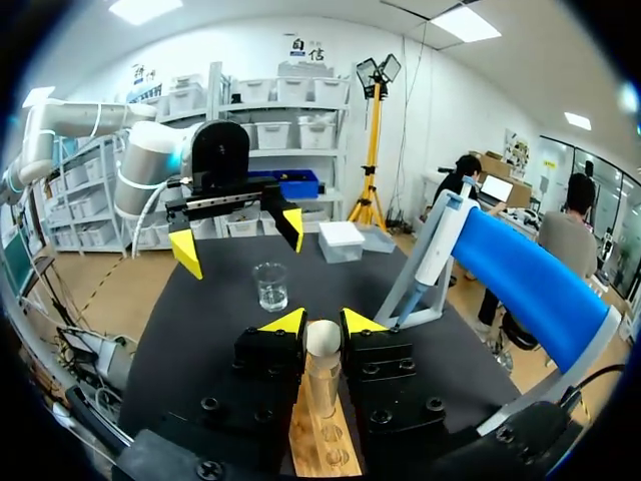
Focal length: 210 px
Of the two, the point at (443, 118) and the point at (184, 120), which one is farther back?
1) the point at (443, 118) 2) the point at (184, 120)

1) the point at (443, 118)

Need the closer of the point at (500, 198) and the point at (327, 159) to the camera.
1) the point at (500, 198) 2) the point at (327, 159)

1) the point at (500, 198)

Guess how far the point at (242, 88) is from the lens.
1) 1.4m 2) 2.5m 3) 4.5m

1) 1.4m

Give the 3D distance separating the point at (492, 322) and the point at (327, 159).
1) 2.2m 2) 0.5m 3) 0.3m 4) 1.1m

1) 2.2m

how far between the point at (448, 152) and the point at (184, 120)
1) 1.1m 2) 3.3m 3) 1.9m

2) 3.3m

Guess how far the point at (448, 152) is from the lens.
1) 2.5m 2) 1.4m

1) 2.5m

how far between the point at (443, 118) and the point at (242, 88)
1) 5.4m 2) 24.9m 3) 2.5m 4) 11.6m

3) 2.5m

